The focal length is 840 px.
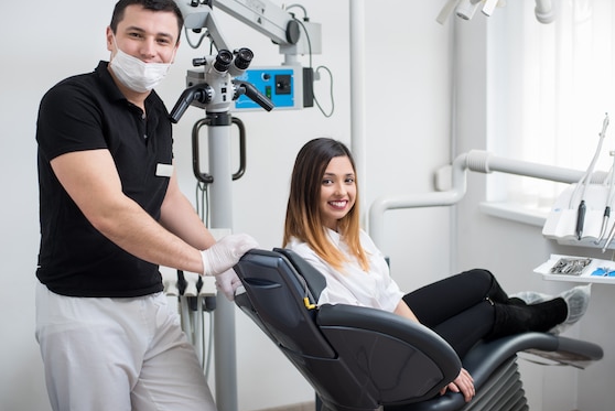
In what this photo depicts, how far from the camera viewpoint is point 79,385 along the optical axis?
76.9 inches

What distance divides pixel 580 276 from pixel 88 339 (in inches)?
54.8

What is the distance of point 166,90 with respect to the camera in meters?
3.11

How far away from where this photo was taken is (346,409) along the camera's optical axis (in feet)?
6.76

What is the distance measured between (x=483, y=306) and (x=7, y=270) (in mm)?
1650

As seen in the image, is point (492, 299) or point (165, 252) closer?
point (165, 252)

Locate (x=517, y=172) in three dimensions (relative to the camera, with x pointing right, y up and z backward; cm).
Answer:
(71, 11, -285)

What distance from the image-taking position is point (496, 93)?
11.6 ft

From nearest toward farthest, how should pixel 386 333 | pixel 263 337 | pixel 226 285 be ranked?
pixel 386 333 → pixel 226 285 → pixel 263 337

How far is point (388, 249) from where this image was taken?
3.65m

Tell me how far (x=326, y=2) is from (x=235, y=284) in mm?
1590

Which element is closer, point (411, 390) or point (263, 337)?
point (411, 390)

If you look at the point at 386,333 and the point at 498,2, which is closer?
the point at 386,333

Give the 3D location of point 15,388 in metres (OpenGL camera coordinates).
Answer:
(-1.05, -0.66, -3.01)

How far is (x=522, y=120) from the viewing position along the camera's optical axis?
3.47 metres

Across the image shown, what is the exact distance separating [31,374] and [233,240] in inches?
58.0

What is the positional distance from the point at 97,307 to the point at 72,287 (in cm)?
8

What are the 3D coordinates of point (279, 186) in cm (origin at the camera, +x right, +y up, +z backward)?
(-11, 8, -338)

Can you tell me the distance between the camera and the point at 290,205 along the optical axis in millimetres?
2267

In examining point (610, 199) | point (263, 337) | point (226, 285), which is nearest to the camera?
point (226, 285)

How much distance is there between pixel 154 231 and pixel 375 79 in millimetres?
1872

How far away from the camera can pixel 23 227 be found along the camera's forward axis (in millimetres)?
2965

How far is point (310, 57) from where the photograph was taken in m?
3.11
